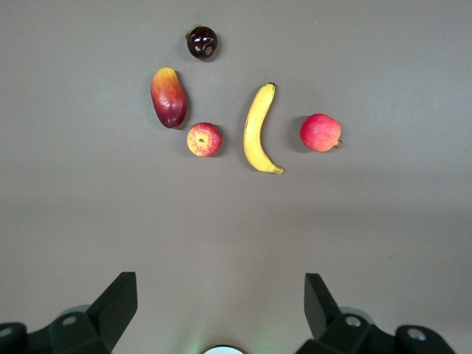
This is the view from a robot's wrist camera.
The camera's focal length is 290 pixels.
Which direction, right or left, gets the pinkish-red round fruit seen at 320,132 over to the apple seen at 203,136? left
If the gripper moves 20 centimetres straight forward, do its fingertips overshoot the position level with the apple? no
